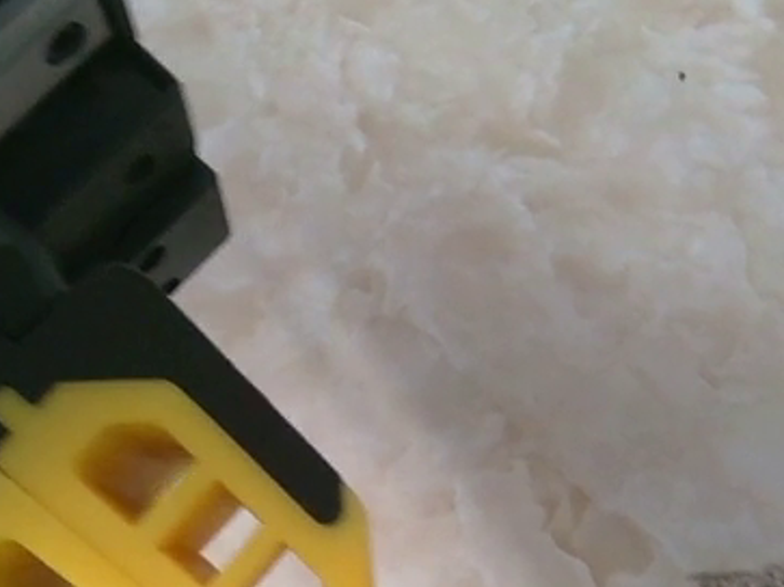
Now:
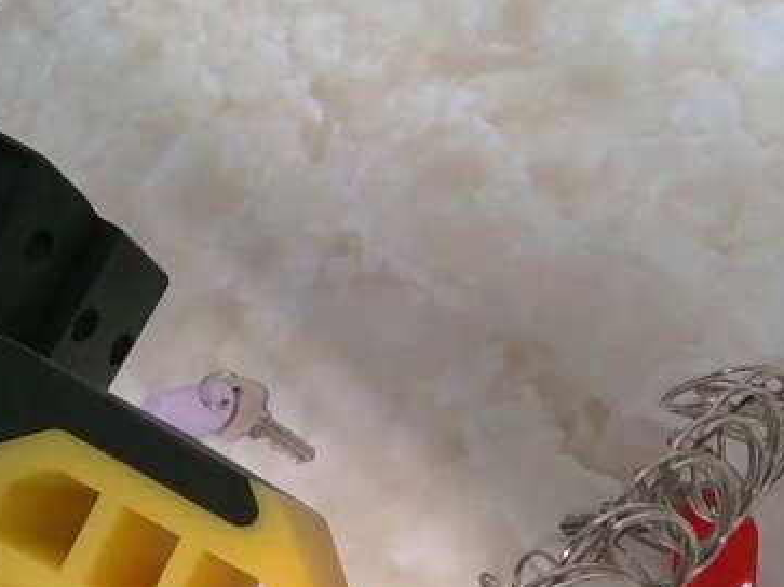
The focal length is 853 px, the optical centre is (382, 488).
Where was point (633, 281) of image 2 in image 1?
[630, 389]
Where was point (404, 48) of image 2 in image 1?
[455, 108]
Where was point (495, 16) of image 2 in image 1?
[545, 104]
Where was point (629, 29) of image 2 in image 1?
[664, 156]
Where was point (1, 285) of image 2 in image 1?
moved
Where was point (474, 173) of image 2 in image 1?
[502, 248]
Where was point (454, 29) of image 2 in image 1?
[505, 104]
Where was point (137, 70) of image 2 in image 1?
[181, 44]
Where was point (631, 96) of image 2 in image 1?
[655, 218]
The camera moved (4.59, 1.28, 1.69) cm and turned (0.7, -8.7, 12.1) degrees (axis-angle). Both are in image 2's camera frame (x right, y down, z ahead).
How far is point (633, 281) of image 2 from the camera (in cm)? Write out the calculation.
In image 1: (630, 389)
Lens distortion: small
Corrected for the turn = (630, 389) rotated by (-0.7, 8.7, -12.1) degrees = (749, 328)
Disparity in x = 749 − 633 = 116 px
Pixels from centre = 749 − 382 = 367 px
Depth = (focal length × move right − pixels from centre × move ahead) ÷ disparity = (853 × 4.59 − 367 × 1.69) ÷ 116 = (3915.27 − 620.23) ÷ 116 = 3295.04 ÷ 116 = 28.4 cm
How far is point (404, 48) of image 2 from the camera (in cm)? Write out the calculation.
In image 1: (455, 108)
Lens distortion: small
Corrected for the turn = (455, 108) rotated by (-0.7, 8.7, -12.1) degrees = (504, 93)
Disparity in x = 504 − 404 = 100 px
Pixels from centre = 504 − 382 = 122 px
Depth = (focal length × move right − pixels from centre × move ahead) ÷ disparity = (853 × 4.59 − 122 × 1.69) ÷ 100 = (3915.27 − 206.18) ÷ 100 = 3709.09 ÷ 100 = 37.1 cm
